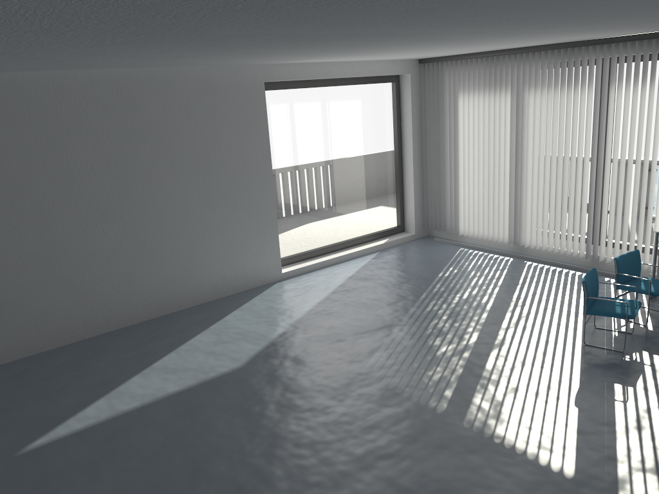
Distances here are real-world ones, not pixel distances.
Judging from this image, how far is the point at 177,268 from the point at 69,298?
4.64 ft

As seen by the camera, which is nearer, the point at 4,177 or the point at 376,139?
the point at 4,177

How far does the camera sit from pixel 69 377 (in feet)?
20.1

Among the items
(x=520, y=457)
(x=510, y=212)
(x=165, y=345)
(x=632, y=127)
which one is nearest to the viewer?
(x=520, y=457)

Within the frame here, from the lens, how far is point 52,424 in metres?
5.24

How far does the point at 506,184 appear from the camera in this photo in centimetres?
914

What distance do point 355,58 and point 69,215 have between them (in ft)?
14.7

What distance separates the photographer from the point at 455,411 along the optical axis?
5001mm

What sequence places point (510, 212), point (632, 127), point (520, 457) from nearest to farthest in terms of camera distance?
point (520, 457) → point (632, 127) → point (510, 212)

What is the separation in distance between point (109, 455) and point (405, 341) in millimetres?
3237

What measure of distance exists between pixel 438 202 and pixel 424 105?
1.74 meters

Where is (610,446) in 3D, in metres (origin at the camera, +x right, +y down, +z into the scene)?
(2.16, 1.53, 4.39)

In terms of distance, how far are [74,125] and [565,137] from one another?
652cm

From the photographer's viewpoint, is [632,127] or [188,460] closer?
[188,460]

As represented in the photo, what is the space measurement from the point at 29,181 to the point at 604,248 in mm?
7568

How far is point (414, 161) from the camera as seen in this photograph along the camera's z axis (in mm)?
10296

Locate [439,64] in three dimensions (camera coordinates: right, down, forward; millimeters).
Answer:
(1845, -3068, 9596)

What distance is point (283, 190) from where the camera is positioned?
901cm

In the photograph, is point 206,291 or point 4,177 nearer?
point 4,177

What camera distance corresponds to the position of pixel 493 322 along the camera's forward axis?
6.77 metres

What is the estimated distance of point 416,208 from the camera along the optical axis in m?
10.5

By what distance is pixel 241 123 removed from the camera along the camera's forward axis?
7979 mm

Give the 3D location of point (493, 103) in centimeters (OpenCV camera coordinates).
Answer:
(260, -228, 907)
